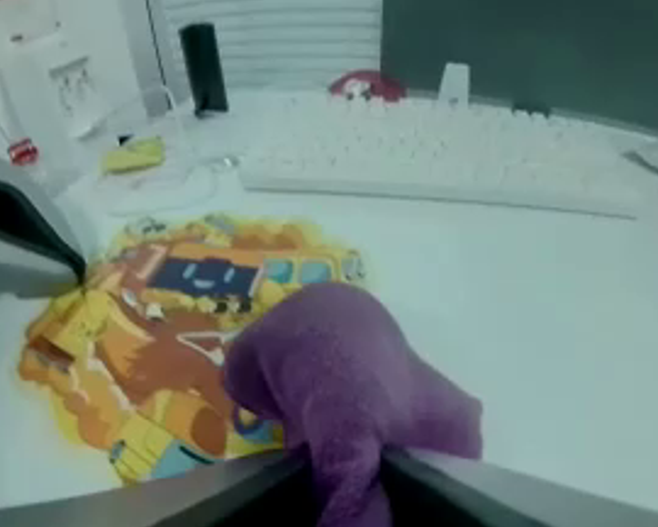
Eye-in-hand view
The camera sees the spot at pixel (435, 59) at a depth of 45 cm.
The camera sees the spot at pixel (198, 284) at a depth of 23 cm.
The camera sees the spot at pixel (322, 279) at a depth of 23 cm.
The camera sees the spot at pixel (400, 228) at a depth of 27 cm.
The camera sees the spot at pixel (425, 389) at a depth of 12 cm.
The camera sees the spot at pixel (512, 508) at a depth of 6 cm.
